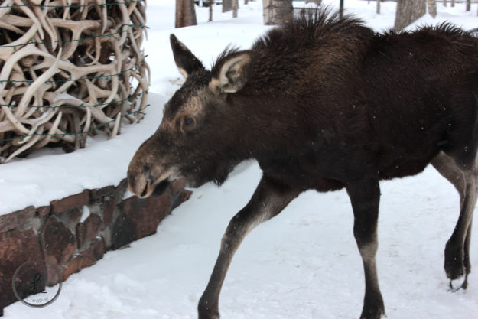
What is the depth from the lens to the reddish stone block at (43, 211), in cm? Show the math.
Edge pixels: (36, 210), (50, 210)
Actual size across the line of sight ≈ 10.4 cm
Size in the image = 50 − 36 = 14 px
Focal length ≈ 550 px
Depth = focal length × actual size / size in the image = 550 × 10.4 / 14 = 408.6 cm
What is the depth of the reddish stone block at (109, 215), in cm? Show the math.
Edge pixels: (111, 199), (104, 228)
Actual size across the line of sight ≈ 25.8 cm
Size in the image = √((111 − 104)² + (228 − 199)²) = 30 px
Depth = focal length × actual size / size in the image = 550 × 25.8 / 30 = 473.0 cm
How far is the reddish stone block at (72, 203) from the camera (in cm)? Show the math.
Edge pixels: (50, 209), (89, 196)
Actual size across the line of sight ≈ 32.4 cm
Size in the image = √((89 − 50)² + (209 − 196)²) = 41 px
Depth = focal length × actual size / size in the image = 550 × 32.4 / 41 = 434.6 cm
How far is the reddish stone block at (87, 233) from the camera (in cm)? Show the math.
Edge pixels: (101, 220), (77, 245)
Actual size across the line of sight ≈ 29.4 cm
Size in the image = √((101 − 77)² + (245 − 220)²) = 35 px
Depth = focal length × actual size / size in the image = 550 × 29.4 / 35 = 462.0 cm
